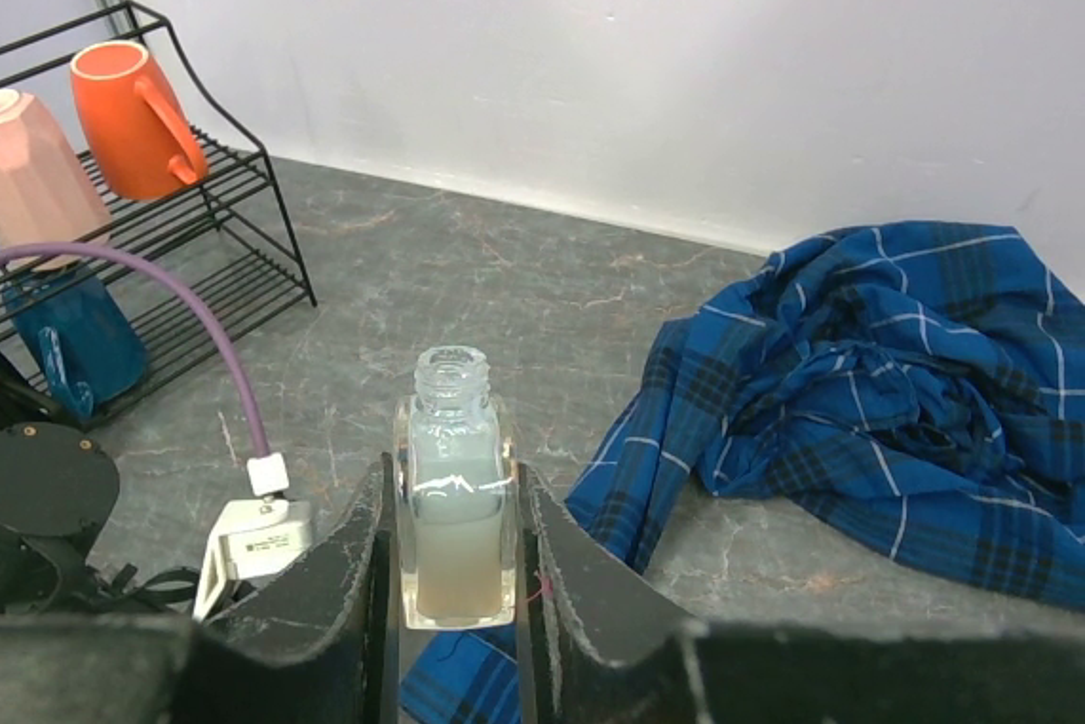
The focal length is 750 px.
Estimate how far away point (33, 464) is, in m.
0.297
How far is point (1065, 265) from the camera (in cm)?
63.9
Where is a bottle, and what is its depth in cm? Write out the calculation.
Pixel: (458, 525)
Opposite edges: (453, 346), (459, 627)
Size in the image = √((459 − 453)² + (627 − 346)²) = 281 px
Real size ≈ 5.3 cm
Distance from the camera = focal length × real size ÷ size in the image = 750 × 5.3 ÷ 281 = 14.1 cm
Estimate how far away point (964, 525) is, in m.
0.468
